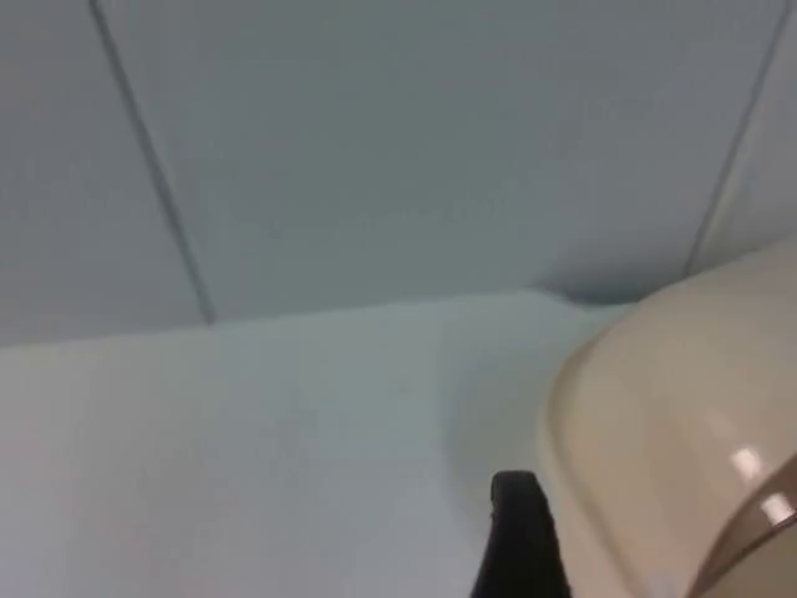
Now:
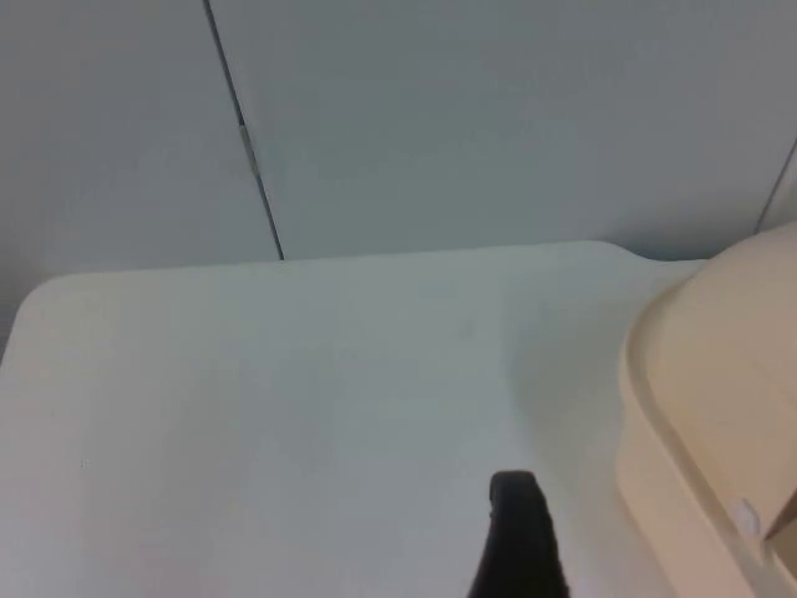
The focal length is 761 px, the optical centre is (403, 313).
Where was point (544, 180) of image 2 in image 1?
[472, 235]
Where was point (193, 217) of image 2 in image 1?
[116, 282]
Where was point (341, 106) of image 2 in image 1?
[260, 169]
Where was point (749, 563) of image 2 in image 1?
out of view
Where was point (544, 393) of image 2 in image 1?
[478, 451]
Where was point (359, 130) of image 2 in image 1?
[280, 192]
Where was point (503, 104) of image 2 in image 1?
[423, 164]
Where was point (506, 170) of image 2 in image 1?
[432, 227]
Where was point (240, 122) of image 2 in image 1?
[158, 187]
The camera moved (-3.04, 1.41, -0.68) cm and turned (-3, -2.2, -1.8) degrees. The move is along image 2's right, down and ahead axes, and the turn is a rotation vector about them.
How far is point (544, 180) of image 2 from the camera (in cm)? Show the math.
In image 1: (472, 235)
Lens distortion: small
Without the rotation = (472, 235) rotated by (3, 2.2, 1.8) degrees = (505, 197)
Disparity in x = 505 - 544 = -39 px
Pixels from centre = 505 - 403 = 102 px
Depth = (focal length * move right - pixels from centre * move ahead) / disparity = (761 * (-3.04) - 102 * (-0.68)) / (-39) = (-2313.44 - (-69.36)) / (-39) = -2244.08 / (-39) = 57.5 cm
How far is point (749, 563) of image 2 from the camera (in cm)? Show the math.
In image 1: out of view, so can't triangulate
Depth by eye: about 34.4 cm
